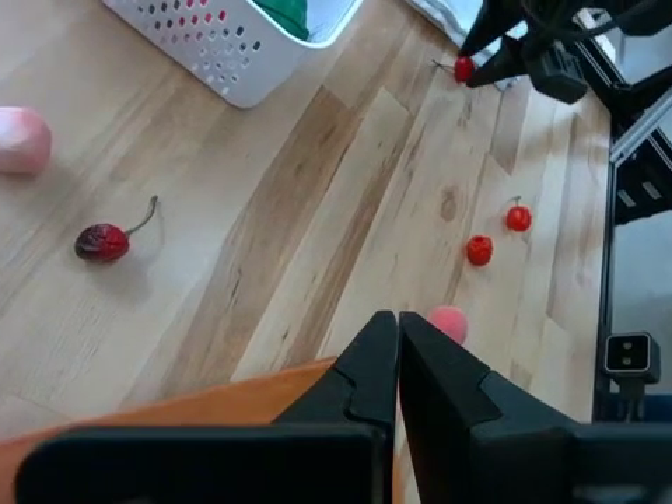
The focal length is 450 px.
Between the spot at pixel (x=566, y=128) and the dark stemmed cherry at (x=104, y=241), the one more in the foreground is the dark stemmed cherry at (x=104, y=241).
